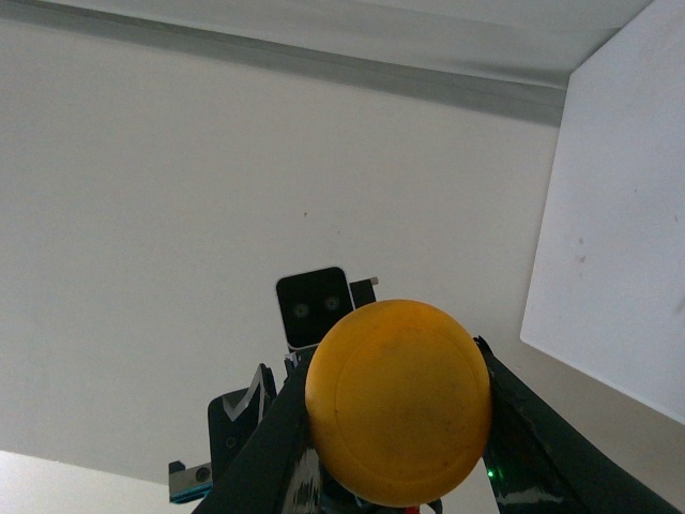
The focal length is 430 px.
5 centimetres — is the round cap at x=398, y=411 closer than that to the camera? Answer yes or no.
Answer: no
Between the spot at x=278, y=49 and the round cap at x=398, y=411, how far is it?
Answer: From the round cap at x=398, y=411 to the spot at x=278, y=49 it is 80.7 centimetres.
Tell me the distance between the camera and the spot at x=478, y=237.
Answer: The z-distance from the camera to the spot at x=478, y=237 is 76.2 centimetres.
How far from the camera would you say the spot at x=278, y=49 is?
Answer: The spot at x=278, y=49 lies at roughly 76.3 centimetres from the camera.
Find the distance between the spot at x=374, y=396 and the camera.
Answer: The camera sees the spot at x=374, y=396 at a depth of 8.0 centimetres.
